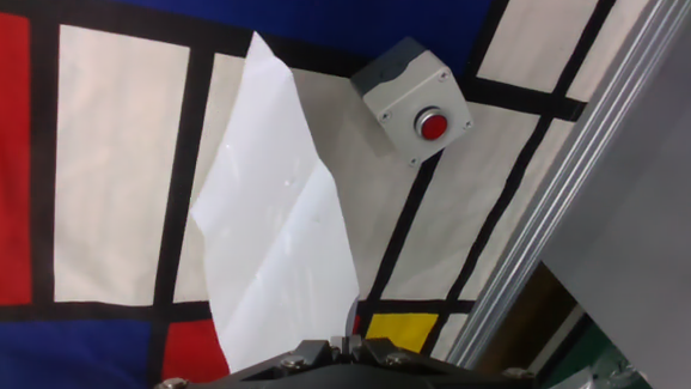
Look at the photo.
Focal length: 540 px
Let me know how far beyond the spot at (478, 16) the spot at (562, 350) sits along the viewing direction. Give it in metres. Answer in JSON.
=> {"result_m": 0.659}
